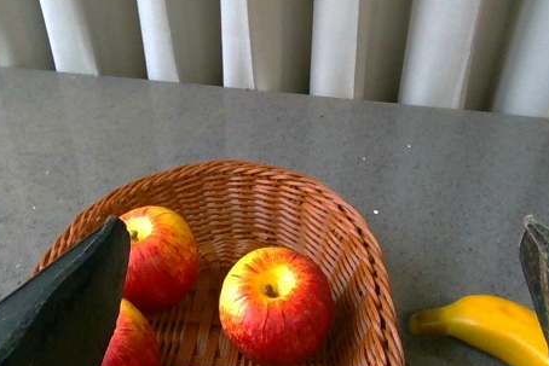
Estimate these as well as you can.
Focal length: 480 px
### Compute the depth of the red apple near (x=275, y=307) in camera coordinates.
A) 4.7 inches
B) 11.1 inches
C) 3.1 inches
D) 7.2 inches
B)

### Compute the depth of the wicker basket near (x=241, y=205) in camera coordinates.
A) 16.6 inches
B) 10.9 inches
A)

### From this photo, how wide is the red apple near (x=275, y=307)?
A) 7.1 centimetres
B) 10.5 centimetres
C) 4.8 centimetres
A)

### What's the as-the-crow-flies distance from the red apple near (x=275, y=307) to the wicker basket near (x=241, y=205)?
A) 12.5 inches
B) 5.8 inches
B)

